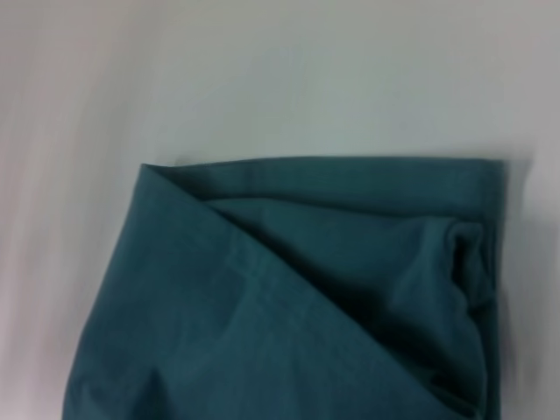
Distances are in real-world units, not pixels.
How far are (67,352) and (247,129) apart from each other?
0.812 feet

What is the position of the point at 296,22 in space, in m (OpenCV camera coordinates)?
(0.010, -0.114, 0.326)

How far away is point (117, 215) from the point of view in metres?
0.419

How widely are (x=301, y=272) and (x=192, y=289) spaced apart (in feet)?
0.264

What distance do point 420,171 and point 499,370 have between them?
9.1 cm

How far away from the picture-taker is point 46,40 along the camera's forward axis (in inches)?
22.31

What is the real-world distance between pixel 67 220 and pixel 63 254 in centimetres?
2.9

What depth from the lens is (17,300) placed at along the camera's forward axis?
1.692 ft

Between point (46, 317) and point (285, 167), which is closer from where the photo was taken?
point (285, 167)

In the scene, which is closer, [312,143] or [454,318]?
[454,318]

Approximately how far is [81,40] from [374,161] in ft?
1.218

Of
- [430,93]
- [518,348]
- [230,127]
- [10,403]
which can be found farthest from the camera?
[10,403]

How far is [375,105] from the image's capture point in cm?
27.6

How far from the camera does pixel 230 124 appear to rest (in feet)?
1.151

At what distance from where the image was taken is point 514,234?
0.716 feet

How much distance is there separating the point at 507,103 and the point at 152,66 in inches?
11.14

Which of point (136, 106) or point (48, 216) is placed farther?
point (48, 216)

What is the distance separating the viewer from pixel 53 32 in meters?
0.559

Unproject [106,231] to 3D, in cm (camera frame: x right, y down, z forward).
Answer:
(-13.8, 1.7, 42.5)

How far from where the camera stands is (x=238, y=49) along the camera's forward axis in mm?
357

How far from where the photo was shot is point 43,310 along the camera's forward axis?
478 millimetres

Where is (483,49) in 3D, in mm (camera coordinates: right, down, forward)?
(92, -73, 243)

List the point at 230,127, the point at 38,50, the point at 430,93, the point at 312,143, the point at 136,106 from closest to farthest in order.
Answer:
the point at 430,93, the point at 312,143, the point at 230,127, the point at 136,106, the point at 38,50
